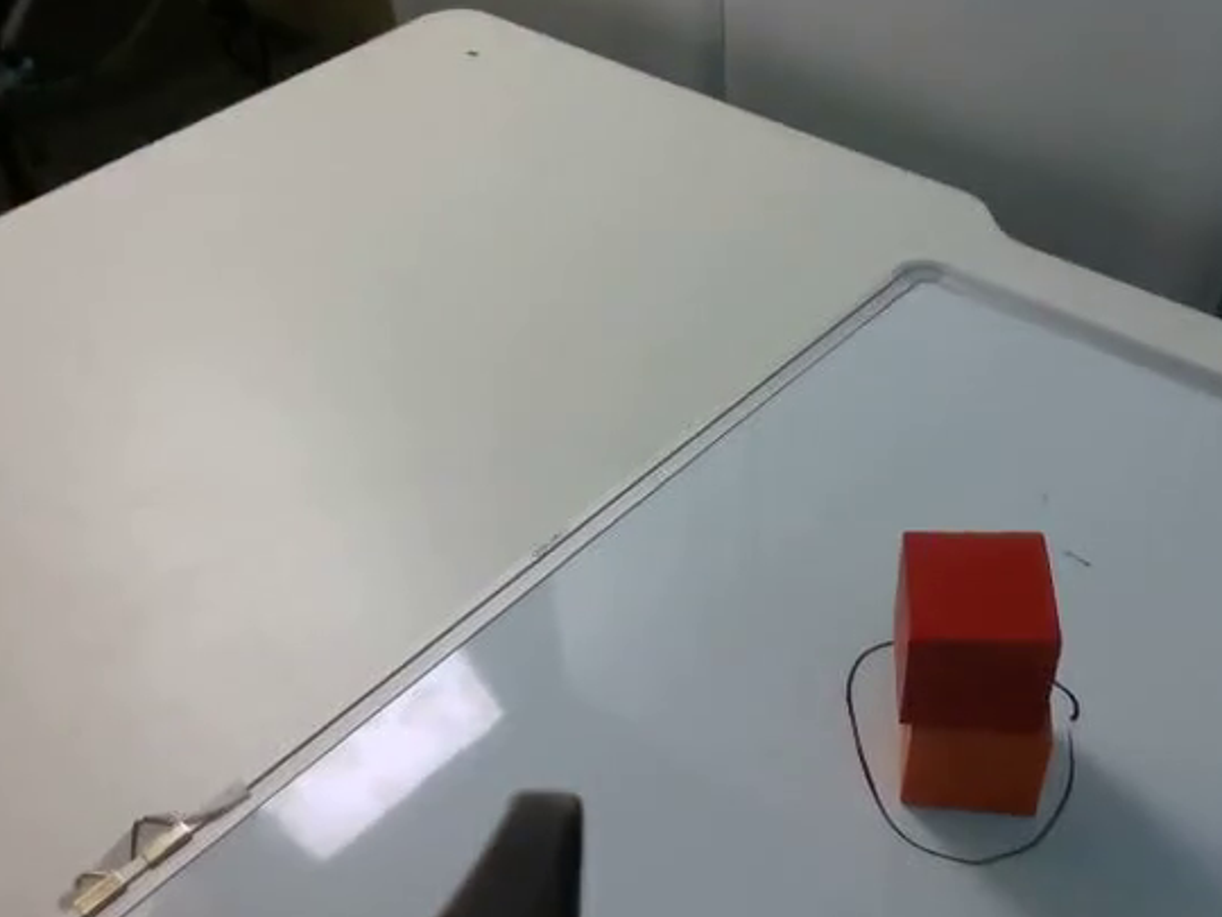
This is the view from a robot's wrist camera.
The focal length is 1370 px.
What distance is there between the board at (655, 675) and the orange cube at (951, 768)? [cm]
It's about 13.3 cm.
Does the width of the red cube at (978, 621) exceed 3 cm? Return a boolean.
true
Give me the depth of the board. [cm]
About 57.8 cm.
